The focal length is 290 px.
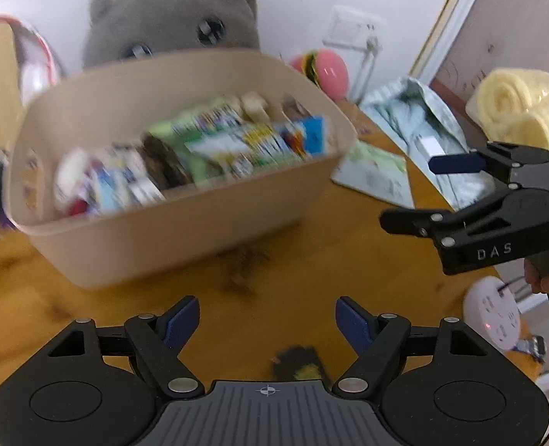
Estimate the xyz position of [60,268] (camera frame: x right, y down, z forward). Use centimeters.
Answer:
(-16.3, 3.3, 17.4)

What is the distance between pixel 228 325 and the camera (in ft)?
0.80

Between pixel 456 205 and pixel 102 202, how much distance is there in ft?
1.99

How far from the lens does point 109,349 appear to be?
8.1 cm

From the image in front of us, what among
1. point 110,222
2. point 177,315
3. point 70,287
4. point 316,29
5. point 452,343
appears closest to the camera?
point 452,343

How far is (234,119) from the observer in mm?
297

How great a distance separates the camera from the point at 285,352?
0.690 ft

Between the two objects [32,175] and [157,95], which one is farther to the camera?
[157,95]

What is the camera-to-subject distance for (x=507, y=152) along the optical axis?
0.17 metres

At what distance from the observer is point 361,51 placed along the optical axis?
57.3cm

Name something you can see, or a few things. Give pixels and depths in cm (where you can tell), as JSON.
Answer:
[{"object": "beige bin", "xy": [200, 226], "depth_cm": 21.1}, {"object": "small dark packet", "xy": [299, 366], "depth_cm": 20.5}, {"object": "round white power strip", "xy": [497, 312], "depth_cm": 28.8}, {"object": "wooden table", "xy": [347, 257], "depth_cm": 31.8}, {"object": "yellow rolled towel", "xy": [515, 107]}]

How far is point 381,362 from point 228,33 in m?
0.41

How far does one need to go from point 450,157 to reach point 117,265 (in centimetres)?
29.4

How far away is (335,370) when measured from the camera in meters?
0.24

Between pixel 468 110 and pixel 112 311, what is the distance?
75.0 centimetres

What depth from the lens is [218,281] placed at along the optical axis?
26.6 centimetres

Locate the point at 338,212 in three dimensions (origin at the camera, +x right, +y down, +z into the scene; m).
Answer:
(0.080, -0.014, 0.355)

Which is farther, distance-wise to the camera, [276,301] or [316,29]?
[316,29]
